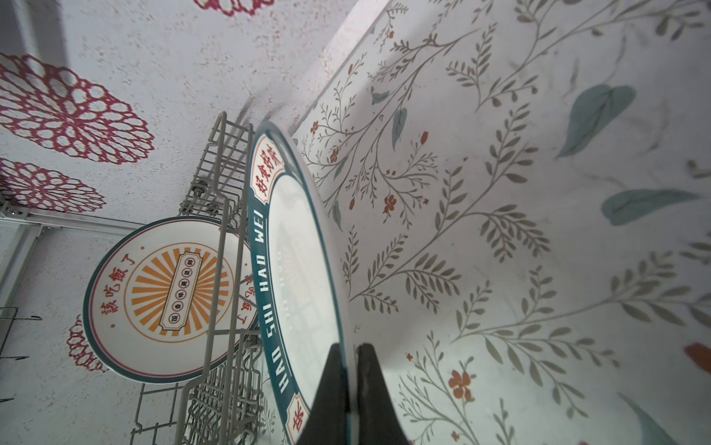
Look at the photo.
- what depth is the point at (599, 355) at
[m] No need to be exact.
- ~0.09 m
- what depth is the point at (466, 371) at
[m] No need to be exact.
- ~0.13 m
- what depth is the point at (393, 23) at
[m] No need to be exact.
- ~0.23 m
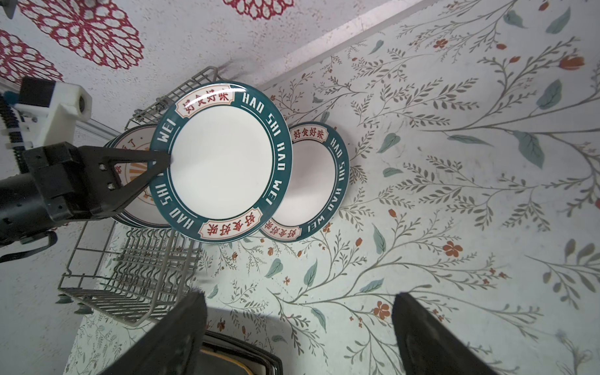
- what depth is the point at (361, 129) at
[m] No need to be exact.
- ~0.31 m
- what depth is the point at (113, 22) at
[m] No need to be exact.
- ~0.42 m
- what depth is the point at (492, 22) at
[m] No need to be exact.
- ~0.26 m
